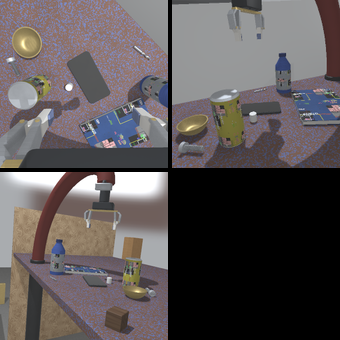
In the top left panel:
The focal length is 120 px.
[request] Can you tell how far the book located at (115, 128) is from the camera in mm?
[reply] ~392 mm.
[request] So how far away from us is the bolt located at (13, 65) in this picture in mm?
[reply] ~347 mm.
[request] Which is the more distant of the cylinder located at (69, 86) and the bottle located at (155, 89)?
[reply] The cylinder.
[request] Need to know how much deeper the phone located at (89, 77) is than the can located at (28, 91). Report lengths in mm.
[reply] ~108 mm.
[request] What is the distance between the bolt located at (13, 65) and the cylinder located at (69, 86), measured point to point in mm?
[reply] ~177 mm.
